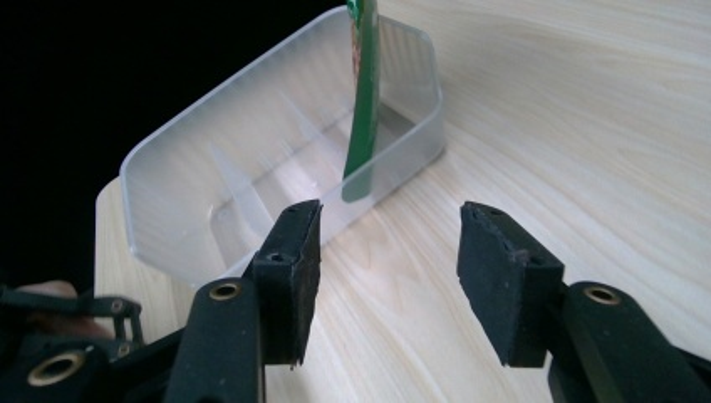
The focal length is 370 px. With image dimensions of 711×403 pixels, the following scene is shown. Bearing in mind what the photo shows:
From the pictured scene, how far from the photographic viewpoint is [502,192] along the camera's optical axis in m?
0.258

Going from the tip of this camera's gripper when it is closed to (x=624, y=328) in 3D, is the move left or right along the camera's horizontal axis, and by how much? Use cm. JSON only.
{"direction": "right", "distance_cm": 3.5}

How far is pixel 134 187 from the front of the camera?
0.934 ft

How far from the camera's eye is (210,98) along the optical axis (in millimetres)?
309

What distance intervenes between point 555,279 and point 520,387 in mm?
150

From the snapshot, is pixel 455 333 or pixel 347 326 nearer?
pixel 455 333

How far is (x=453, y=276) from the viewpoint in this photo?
235 millimetres

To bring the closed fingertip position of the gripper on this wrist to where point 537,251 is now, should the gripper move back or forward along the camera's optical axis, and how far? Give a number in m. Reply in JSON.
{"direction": "back", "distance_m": 0.038}

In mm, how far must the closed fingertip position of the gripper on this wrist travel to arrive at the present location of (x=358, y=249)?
166

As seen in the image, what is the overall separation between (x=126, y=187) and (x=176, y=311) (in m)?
0.111

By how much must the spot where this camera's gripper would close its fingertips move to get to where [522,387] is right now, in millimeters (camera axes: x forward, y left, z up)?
(75, -78, -87)

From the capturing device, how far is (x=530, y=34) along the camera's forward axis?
346 millimetres

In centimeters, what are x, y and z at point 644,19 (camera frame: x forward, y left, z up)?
(30.2, -24.3, 15.3)

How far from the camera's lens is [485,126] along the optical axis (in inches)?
11.79

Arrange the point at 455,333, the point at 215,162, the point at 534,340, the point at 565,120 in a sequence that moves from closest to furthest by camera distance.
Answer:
the point at 534,340 < the point at 455,333 < the point at 565,120 < the point at 215,162

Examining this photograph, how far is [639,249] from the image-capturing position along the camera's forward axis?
0.666ft

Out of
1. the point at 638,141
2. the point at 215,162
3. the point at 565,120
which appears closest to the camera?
the point at 638,141

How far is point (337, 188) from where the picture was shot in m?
0.248

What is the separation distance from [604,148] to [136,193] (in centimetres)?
34.1

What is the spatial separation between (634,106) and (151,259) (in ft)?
1.137

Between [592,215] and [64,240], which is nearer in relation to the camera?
[592,215]

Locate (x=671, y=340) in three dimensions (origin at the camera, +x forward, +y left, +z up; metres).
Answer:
(0.175, -0.154, -0.067)

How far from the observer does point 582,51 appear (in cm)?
30.8

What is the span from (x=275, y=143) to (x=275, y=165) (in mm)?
23

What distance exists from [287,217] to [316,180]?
247 mm

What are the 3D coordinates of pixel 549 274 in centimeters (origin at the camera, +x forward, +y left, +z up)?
(7.0, -3.8, -1.4)

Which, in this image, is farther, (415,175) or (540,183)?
(415,175)
